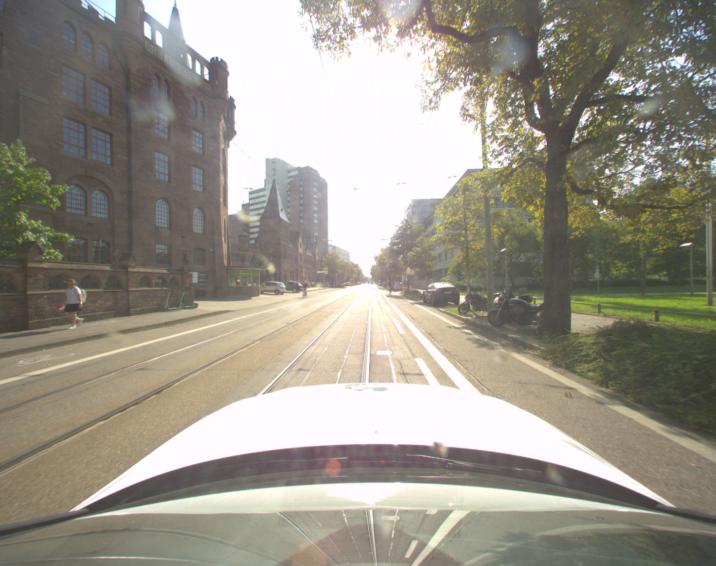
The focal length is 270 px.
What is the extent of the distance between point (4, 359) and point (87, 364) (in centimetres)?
267

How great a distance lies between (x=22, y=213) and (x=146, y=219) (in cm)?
1257

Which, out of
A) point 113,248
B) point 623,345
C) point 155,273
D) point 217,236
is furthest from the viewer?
point 217,236

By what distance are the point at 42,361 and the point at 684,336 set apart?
11.5m

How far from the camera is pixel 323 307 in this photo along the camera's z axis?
17.0m

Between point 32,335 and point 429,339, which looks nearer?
point 429,339

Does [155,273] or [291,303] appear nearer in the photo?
[155,273]

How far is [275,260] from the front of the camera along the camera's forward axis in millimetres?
43789

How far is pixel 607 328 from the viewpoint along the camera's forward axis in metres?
5.10

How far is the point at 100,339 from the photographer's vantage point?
318 inches

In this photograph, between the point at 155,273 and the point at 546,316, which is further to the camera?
the point at 155,273

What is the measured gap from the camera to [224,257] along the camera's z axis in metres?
27.2

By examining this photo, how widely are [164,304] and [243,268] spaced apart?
1407 cm

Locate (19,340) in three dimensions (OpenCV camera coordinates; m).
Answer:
(-9.28, 1.58, 7.24)

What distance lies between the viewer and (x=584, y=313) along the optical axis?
1121cm

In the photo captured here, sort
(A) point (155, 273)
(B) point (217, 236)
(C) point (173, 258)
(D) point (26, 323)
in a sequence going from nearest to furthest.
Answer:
1. (D) point (26, 323)
2. (A) point (155, 273)
3. (C) point (173, 258)
4. (B) point (217, 236)

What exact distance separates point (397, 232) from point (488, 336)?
2852 cm

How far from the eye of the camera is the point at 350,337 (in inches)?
290

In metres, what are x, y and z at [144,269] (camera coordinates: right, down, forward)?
(-10.80, -0.56, 13.21)

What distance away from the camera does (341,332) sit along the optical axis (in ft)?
27.1

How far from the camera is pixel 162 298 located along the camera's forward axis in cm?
1417

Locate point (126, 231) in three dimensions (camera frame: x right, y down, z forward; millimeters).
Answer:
(-17795, -3683, 20149)

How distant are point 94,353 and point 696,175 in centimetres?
1232
